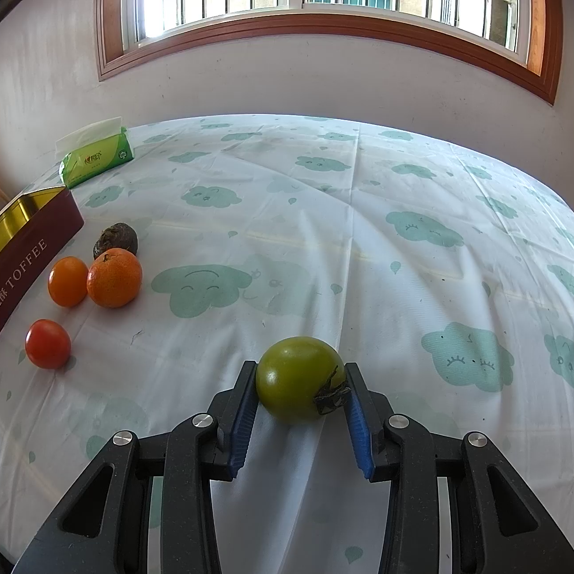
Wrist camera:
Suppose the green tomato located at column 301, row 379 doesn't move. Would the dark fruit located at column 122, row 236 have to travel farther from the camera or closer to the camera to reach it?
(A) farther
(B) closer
B
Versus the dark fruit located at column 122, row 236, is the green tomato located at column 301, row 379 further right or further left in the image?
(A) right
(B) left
A
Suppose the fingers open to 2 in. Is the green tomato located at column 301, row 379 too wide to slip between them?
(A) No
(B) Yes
A
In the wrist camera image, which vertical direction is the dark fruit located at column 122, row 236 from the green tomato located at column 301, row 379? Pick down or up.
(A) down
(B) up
B
